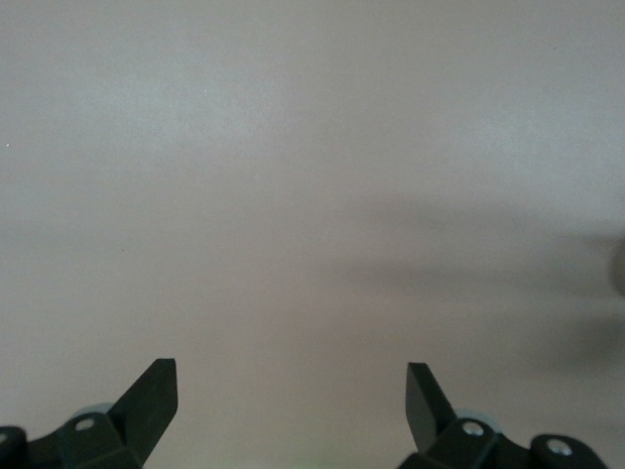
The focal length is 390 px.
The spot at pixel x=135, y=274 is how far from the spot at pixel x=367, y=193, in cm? 35.6 centimeters
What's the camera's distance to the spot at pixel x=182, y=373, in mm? 599 millimeters
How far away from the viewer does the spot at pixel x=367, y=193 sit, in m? 0.550 meters
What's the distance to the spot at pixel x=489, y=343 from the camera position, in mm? 588 millimeters
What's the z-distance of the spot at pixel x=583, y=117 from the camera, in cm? 53.1 centimeters
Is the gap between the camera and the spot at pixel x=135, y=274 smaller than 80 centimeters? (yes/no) yes
